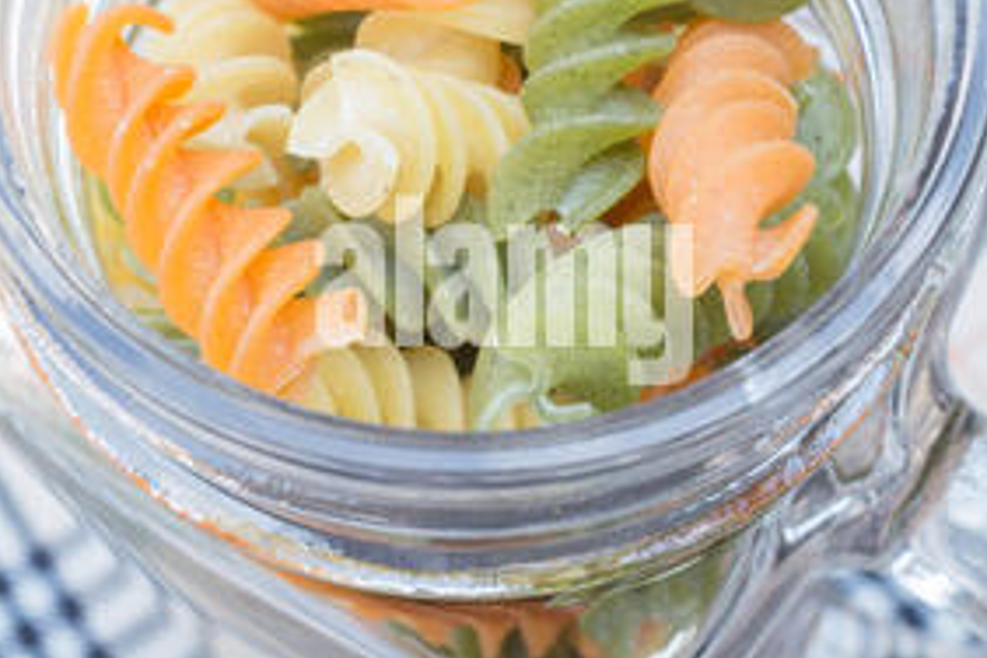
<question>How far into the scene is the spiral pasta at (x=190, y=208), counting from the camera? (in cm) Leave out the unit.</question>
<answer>17.3</answer>
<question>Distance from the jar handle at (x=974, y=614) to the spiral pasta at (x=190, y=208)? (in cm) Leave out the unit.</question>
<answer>7.6</answer>
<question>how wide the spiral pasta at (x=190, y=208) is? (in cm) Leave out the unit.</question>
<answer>1.0</answer>
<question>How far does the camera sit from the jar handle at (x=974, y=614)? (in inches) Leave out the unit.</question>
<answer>8.3</answer>
